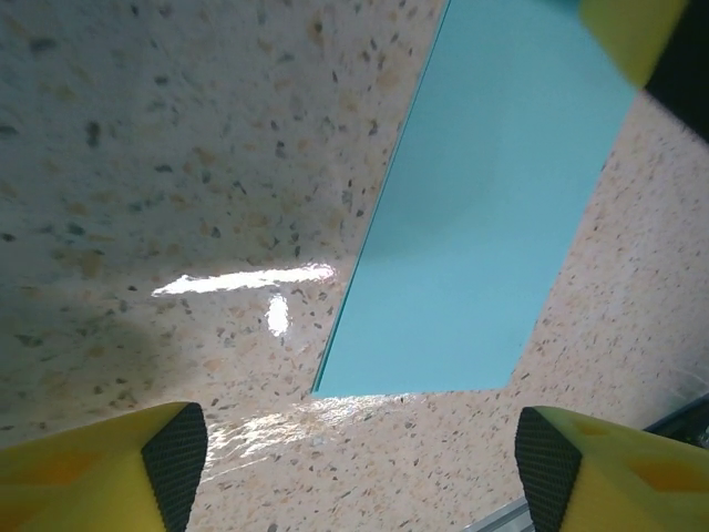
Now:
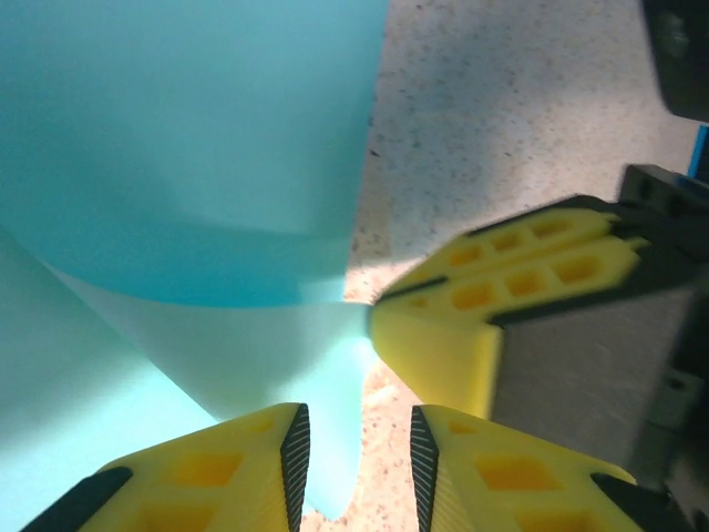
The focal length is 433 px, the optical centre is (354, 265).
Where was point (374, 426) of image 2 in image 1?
[554, 341]
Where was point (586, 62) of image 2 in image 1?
out of view
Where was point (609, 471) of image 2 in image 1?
on the gripper
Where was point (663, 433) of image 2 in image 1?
out of view
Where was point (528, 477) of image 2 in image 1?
on the gripper
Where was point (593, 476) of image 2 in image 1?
on the gripper
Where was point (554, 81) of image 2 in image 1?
out of view
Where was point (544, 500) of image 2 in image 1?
on the gripper
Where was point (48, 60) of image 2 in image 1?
out of view
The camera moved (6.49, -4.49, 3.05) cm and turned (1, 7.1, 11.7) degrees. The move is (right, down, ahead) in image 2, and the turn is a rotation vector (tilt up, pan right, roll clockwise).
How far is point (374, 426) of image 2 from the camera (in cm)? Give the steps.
In image 1: (554, 341)
Lens distortion: small
Corrected for the turn = (554, 341) rotated by (-1, -7.1, -11.7) degrees = (504, 310)
Parallax in x = 504 - 374 = 130 px
Pixels from centre = 504 - 354 = 150 px
Depth = (focal length × move right - pixels from centre × move ahead) / parallax = (433 × 6.49 - 150 × 3.05) / 130 = (2810.17 - 457.5) / 130 = 2352.67 / 130 = 18.1 cm
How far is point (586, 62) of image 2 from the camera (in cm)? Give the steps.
In image 1: out of view, so can't triangulate
Depth by eye ≈ 22.7 cm
